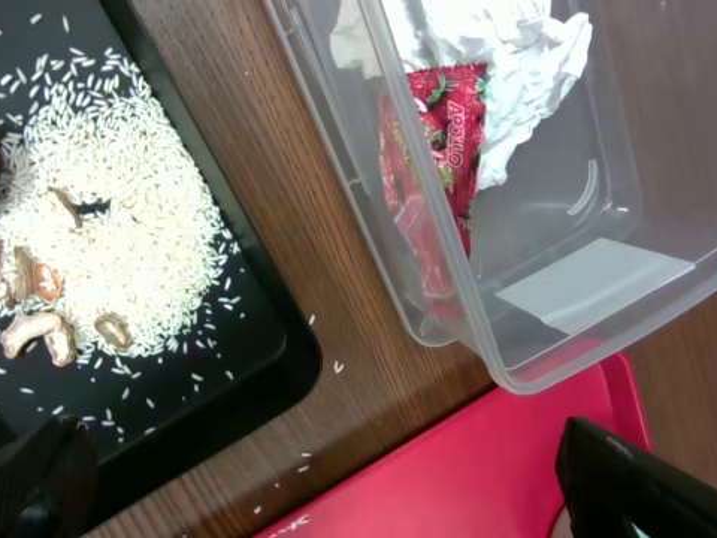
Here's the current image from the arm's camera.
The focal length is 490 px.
range to the spot at pixel column 184, row 464:
0.26m
Distance (the spot at pixel column 519, row 232, the spot at pixel column 405, row 229):
0.09m
lens-to-spot at pixel column 519, row 232 distance:
0.32m
distance camera to the spot at pixel column 471, row 129:
0.26m
range to the spot at pixel column 265, row 287:
0.27m
